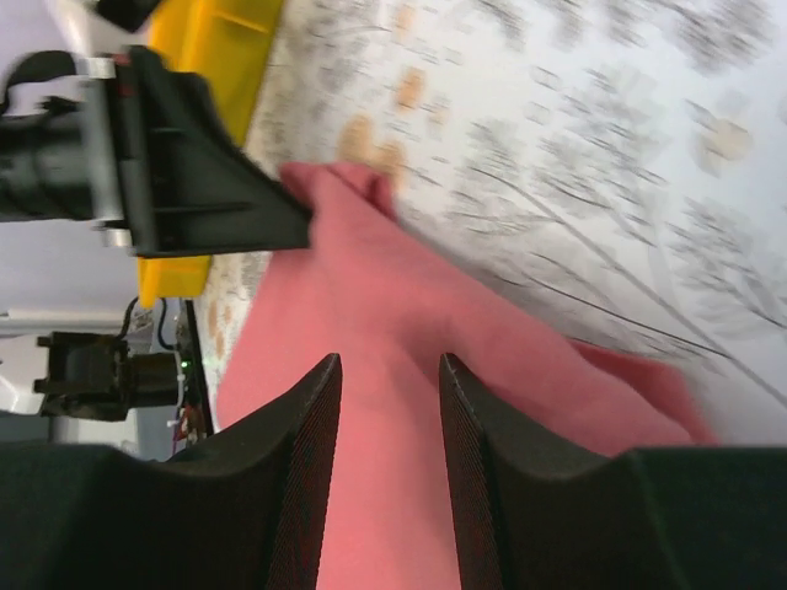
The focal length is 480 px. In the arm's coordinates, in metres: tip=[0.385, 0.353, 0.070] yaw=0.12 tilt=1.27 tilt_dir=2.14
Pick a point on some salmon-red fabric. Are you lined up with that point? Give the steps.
Salmon-red fabric: pixel (370, 295)
Where the gripper would land if it went straight down: (492, 365)
Offset right in the picture ≈ -0.037 m
Offset up in the picture ≈ 0.028 m
Picture right, in the arm's axes = (cos(yaw), sin(yaw)) = (cos(0.12), sin(0.12)) = (0.993, 0.120)
Picture up, in the arm's axes = (-sin(yaw), cos(yaw)) = (-0.120, 0.993)
Move = offset right × picture right + offset up × picture up = -0.037 × (0.993, 0.120) + 0.028 × (-0.120, 0.993) = (-0.040, 0.023) m
Goal = tip + move = (0.385, 0.353) + (-0.040, 0.023) = (0.345, 0.376) m
Distance to move = √((-0.040)² + 0.023²) = 0.046 m
Lined up (within 0.02 m)? 0.046 ≥ 0.02, so no
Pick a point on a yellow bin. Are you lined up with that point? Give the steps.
Yellow bin: pixel (219, 39)
Where the gripper would land if it went straight down: (492, 365)
Offset right in the picture ≈ -0.213 m
Offset up in the picture ≈ 0.244 m
Picture right, in the arm's axes = (cos(yaw), sin(yaw)) = (cos(0.12), sin(0.12)) = (0.993, 0.120)
Picture up, in the arm's axes = (-sin(yaw), cos(yaw)) = (-0.120, 0.993)
Move = offset right × picture right + offset up × picture up = -0.213 × (0.993, 0.120) + 0.244 × (-0.120, 0.993) = (-0.241, 0.217) m
Goal = tip + move = (0.385, 0.353) + (-0.241, 0.217) = (0.144, 0.570) m
Distance to move = √((-0.241)² + 0.217²) = 0.324 m
Lined up (within 0.02 m)? 0.324 ≥ 0.02, so no
